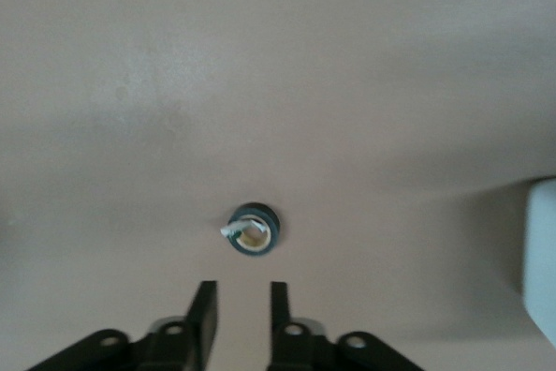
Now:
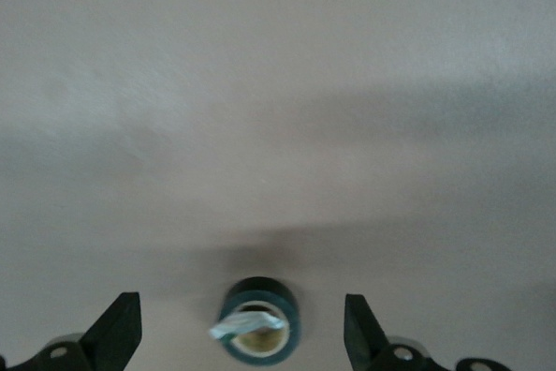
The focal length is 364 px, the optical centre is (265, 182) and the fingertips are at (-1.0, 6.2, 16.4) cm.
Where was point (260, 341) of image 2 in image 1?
[253, 240]
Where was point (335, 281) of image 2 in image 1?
[300, 203]
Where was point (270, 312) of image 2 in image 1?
[258, 222]
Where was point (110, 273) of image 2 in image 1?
[162, 204]
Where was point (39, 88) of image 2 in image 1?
[110, 92]
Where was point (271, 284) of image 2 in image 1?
[260, 206]
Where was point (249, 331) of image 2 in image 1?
[246, 233]
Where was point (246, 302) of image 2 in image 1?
[244, 215]
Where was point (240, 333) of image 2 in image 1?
[240, 235]
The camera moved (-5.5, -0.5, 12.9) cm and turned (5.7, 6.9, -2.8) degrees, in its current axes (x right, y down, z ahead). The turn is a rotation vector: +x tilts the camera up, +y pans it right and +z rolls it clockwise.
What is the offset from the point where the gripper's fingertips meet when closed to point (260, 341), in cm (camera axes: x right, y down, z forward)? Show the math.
In image 1: (253, 240)
Lens distortion: small
With the camera's turn undone = (253, 240) rotated by (-5.7, -6.9, 2.8) degrees = (204, 277)
Shift in y = 277 − 341 = -64 px
Pixels from centre = 277 − 182 = 95 px
Depth = (focal length × move down − pixels from centre × move ahead) / shift = (364 × (-0.5) − 95 × 12.9) / (-64) = (-182 − 1225.5) / (-64) = -1407.5 / (-64) = 22.0 cm
Right of the camera = (x − centre x) × depth / focal length = (260 − 265) × 22.0 / 364 = -0.3 cm
Down from the camera = (y − centre y) × depth / focal length = (341 − 182) × 22.0 / 364 = 9.6 cm
Offset = (right, down, depth) − fingertips = (-0.3, 9.6, 22.0) − (-1.0, 6.2, 16.4) = (0.7, 3.4, 5.6) cm
Between the fingers? no
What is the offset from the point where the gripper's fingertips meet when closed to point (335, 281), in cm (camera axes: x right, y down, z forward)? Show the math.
In image 1: (300, 203)
Lens distortion: small
With the camera's turn undone = (300, 203) rotated by (-5.7, -6.9, 2.8) degrees = (254, 240)
Shift in x = 254 − 335 = -81 px
Pixels from centre = 254 − 265 = -11 px
Depth = (focal length × move right − pixels from centre × move ahead) / shift = (364 × (-5.5) − (-11) × 12.9) / (-81) = (-2002 − (-141.9)) / (-81) = -1860.1 / (-81) = 23.0 cm
Right of the camera = (x − centre x) × depth / focal length = (335 − 265) × 23.0 / 364 = 4.4 cm
Down from the camera = (y − centre y) × depth / focal length = (281 − 182) × 23.0 / 364 = 6.3 cm
Offset = (right, down, depth) − fingertips = (4.4, 6.3, 23.0) − (-1.0, 6.2, 16.4) = (5.4, 0.1, 6.6) cm
Between the fingers? no
